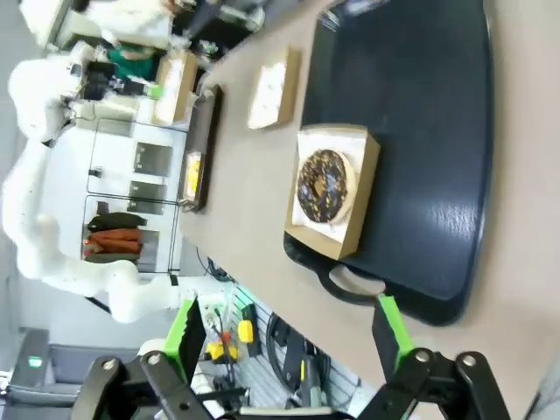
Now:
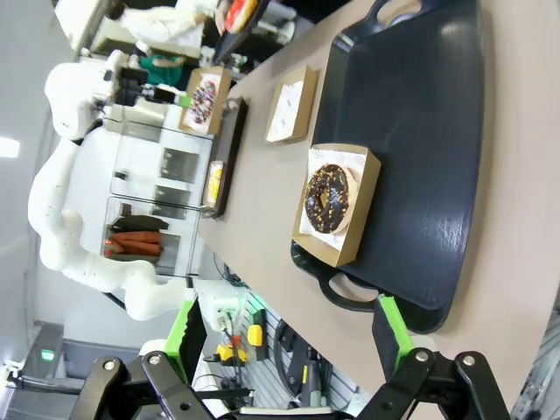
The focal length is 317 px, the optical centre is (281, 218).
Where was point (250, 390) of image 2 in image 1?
[246, 389]
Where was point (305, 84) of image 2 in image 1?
[288, 66]
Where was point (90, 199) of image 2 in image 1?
[66, 199]
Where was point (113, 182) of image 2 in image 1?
[89, 180]
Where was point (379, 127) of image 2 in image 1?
[375, 108]
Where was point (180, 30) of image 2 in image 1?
[148, 20]
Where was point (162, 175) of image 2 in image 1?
[136, 170]
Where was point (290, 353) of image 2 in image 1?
[285, 348]
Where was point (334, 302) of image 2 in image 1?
[336, 295]
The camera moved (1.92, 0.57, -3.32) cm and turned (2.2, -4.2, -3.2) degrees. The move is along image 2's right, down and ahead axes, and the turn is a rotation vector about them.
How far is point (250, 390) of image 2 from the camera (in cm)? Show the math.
Same point in image 1: (246, 389)
Lens distortion: too large to triangulate
Estimated depth ≈ 75.3 cm
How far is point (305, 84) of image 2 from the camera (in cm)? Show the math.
Same point in image 1: (288, 66)
Lens distortion: too large to triangulate
Estimated depth ≈ 55.0 cm
